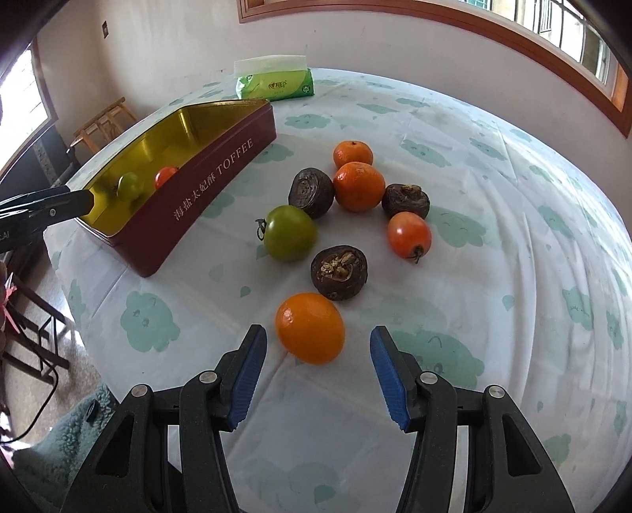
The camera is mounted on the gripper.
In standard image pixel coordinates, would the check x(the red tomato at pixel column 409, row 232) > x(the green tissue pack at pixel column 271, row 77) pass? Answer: yes
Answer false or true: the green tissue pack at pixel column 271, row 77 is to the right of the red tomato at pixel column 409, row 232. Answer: false
